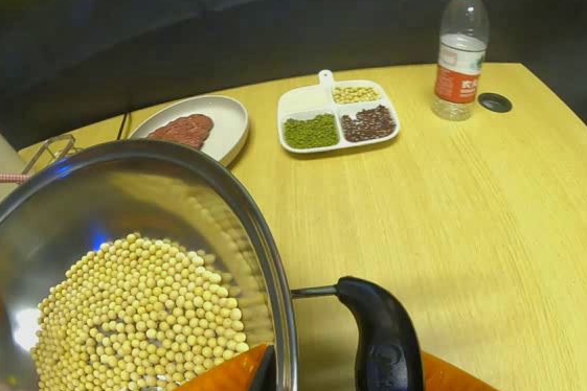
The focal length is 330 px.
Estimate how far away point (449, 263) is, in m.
0.290
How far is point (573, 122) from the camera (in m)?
0.400
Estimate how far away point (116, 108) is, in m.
0.518
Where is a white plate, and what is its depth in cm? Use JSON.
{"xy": [307, 101], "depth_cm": 45.9}
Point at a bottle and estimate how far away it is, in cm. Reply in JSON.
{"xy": [465, 26], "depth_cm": 31.2}
